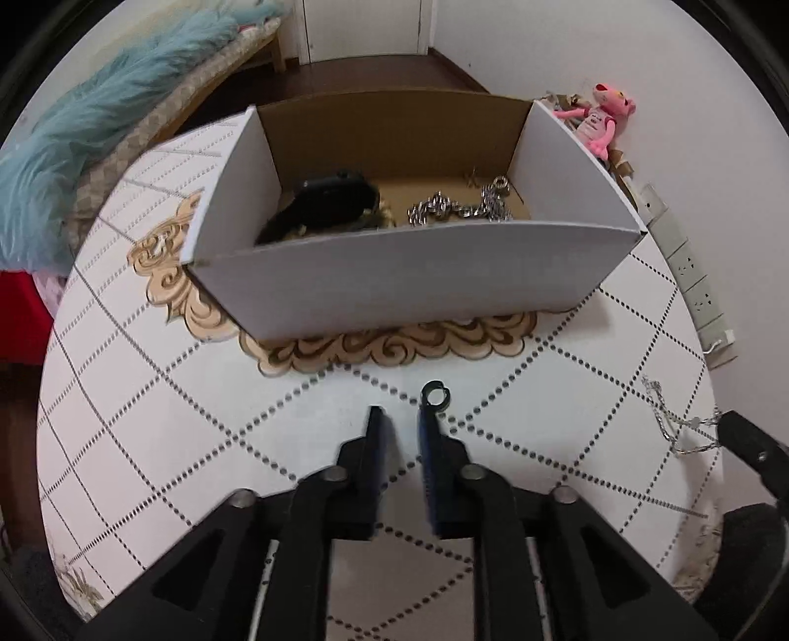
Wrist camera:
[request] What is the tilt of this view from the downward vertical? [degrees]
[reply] 26
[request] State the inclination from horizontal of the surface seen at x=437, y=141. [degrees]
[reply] 86
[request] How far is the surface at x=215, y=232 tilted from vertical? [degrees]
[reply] 3
